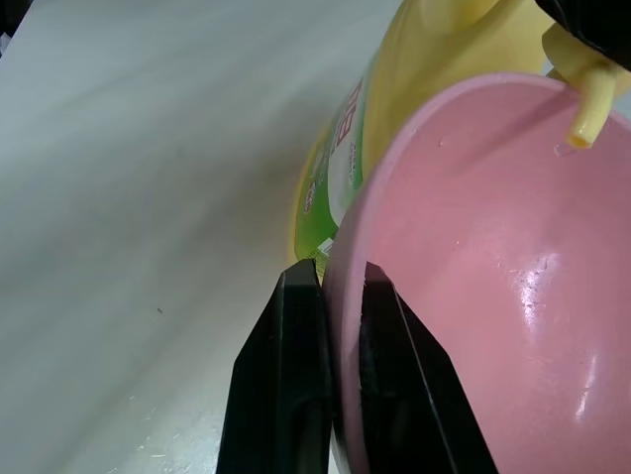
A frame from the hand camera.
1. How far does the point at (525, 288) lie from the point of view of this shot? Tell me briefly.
148 millimeters, roughly.
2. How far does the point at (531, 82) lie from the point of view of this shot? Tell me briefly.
98 millimeters, roughly.
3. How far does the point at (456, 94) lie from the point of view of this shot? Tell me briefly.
86 millimeters, roughly.
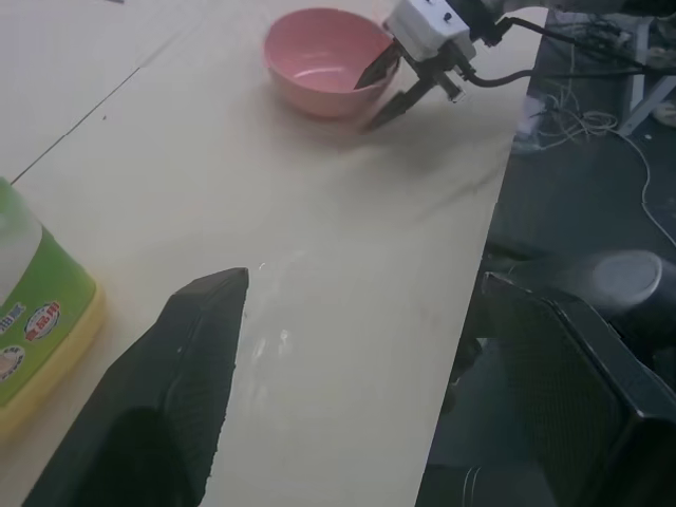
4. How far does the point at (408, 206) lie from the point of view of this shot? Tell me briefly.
364 millimeters, roughly.
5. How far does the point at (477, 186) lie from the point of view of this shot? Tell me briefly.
378 millimeters, roughly.
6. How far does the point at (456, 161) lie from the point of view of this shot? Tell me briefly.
391 millimeters, roughly.
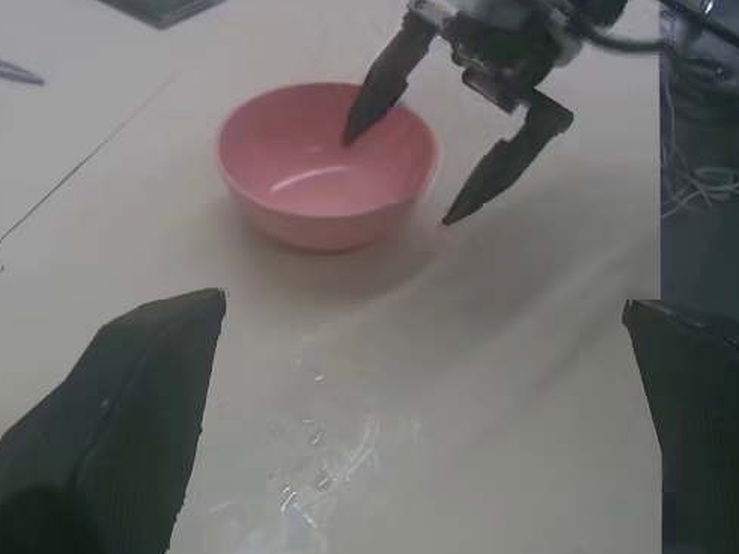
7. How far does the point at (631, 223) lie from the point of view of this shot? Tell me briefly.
396 millimeters, roughly.
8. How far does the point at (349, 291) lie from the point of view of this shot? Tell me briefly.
351 millimeters, roughly.
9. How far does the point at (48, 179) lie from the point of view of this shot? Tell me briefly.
413 millimeters, roughly.
